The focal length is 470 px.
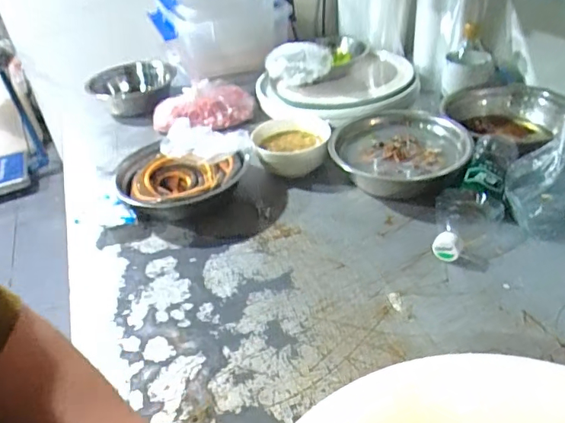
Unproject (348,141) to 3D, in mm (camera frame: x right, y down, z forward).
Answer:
(108, -114, 777)

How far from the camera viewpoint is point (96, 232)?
2.245ft

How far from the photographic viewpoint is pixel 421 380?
404 millimetres

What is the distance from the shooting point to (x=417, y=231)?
0.638m

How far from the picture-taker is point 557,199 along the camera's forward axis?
58.6 cm

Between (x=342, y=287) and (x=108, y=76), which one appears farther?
(x=108, y=76)

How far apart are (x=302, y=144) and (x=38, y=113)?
1.955 meters

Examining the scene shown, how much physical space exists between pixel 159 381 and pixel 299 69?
1.950ft

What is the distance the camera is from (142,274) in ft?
2.019

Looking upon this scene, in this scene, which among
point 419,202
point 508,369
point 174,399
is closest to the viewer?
point 508,369

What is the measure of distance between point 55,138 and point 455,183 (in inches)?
86.05

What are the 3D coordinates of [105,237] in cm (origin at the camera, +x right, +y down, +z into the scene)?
(-25.6, 3.8, 68.7)

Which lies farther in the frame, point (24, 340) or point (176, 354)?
point (176, 354)

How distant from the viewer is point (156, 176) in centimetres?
72.5

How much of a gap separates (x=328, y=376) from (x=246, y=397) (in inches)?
3.28

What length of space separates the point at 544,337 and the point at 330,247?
26.3 centimetres

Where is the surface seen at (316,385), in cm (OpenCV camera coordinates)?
(3.3, 17.0, 46.3)

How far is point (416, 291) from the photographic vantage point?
1.807 feet

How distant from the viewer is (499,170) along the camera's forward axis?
25.29 inches

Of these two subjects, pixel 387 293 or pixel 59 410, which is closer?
pixel 59 410

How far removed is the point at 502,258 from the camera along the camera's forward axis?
581 mm

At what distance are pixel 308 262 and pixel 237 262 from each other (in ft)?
0.299

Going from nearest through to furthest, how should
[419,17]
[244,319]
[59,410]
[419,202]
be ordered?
[59,410], [244,319], [419,202], [419,17]
